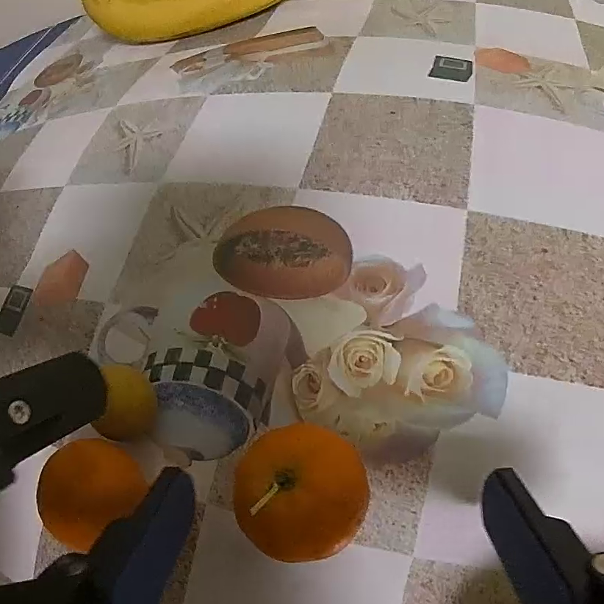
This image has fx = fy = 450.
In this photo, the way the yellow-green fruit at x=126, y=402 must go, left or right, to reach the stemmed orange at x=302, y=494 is right.
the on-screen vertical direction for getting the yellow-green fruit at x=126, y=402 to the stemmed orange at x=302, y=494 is down
